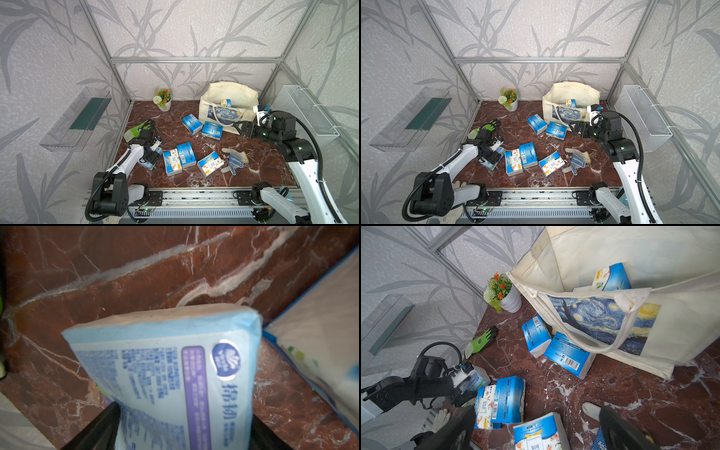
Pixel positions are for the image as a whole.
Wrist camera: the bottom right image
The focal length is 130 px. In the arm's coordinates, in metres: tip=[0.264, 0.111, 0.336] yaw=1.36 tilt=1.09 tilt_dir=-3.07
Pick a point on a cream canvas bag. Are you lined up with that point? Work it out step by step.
Cream canvas bag: pixel (672, 334)
Going straight down, the gripper lands at: (595, 420)
Error right in the image: about 0.166 m
Error up in the image: about 0.110 m
Image right, in the arm's axes = (cos(yaw), sin(yaw)) = (cos(1.36), sin(1.36)) = (0.209, 0.978)
Image up, in the arm's axes = (-sin(yaw), cos(yaw)) = (-0.978, 0.209)
Move = error right * image right + error up * image up = 0.166 * (0.209, 0.978) + 0.110 * (-0.978, 0.209) = (-0.073, 0.185) m
Target = tip + move = (0.264, 0.111) + (-0.073, 0.185) = (0.191, 0.296) m
Length of the move = sqrt((-0.073)^2 + 0.185^2) = 0.199 m
Lined up (within 0.02 m)? 0.199 >= 0.02, so no
